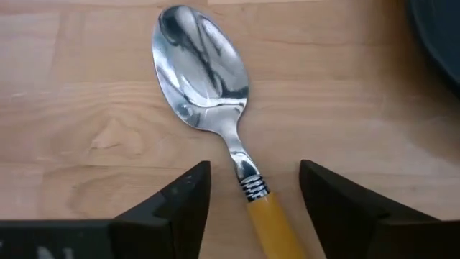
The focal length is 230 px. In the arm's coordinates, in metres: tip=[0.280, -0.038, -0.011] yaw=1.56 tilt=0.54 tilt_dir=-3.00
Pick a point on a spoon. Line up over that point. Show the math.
Spoon: pixel (205, 75)
Spot straight below the gripper: (253, 172)
Gap right in the image ~ -0.025 m
Gap up in the image ~ 0.052 m
Image right, in the arm's axes = (cos(yaw), sin(yaw)) = (cos(1.56), sin(1.56)) = (0.011, 1.000)
Image up, in the arm's axes = (-sin(yaw), cos(yaw)) = (-1.000, 0.011)
Move = gap right * image right + gap up * image up = -0.025 * (0.011, 1.000) + 0.052 * (-1.000, 0.011) = (-0.052, -0.024) m
New position = tip + move = (0.280, -0.038) + (-0.052, -0.024) = (0.228, -0.062) m
Distance to move = sqrt((-0.052)**2 + (-0.024)**2) = 0.057 m
Lined up to begin with (within 0.02 m)? 0.057 >= 0.02, so no
